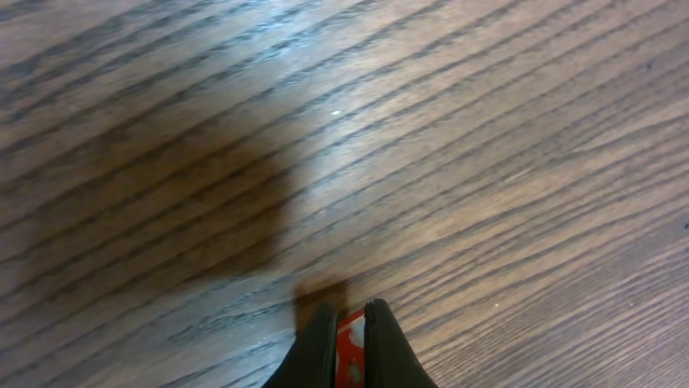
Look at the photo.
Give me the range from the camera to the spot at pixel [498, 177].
12.5 cm or so.
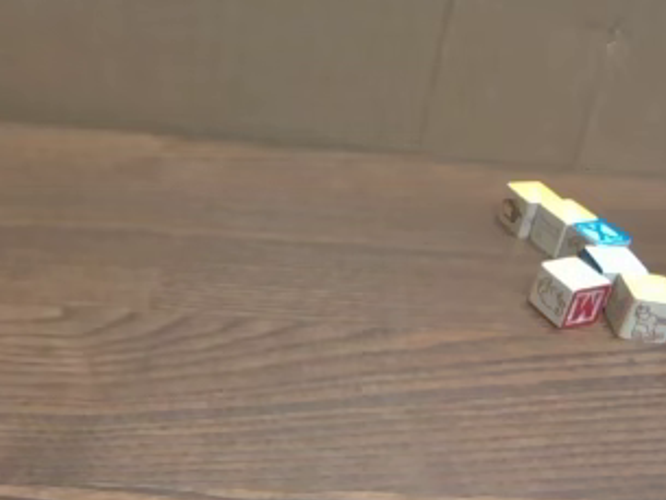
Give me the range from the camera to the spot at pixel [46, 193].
48.9 cm or so.
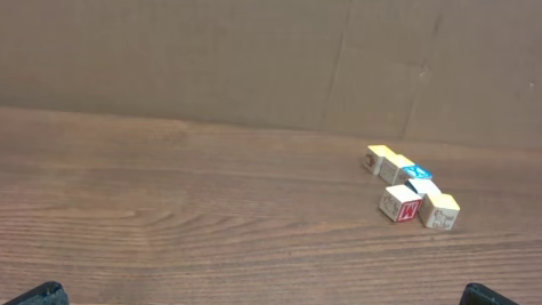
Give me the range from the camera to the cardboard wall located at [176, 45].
56.6 cm or so.
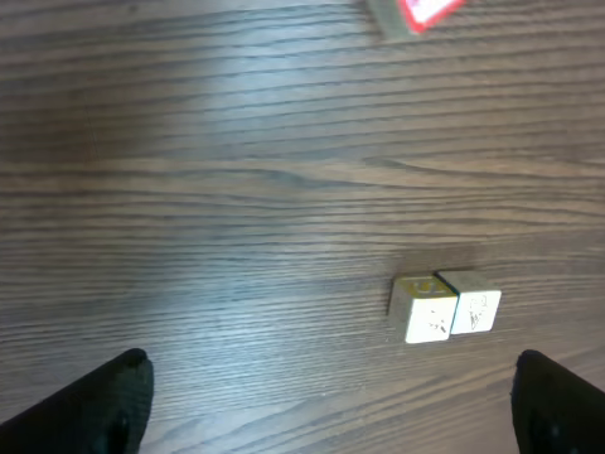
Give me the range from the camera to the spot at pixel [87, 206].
20.2 cm or so.
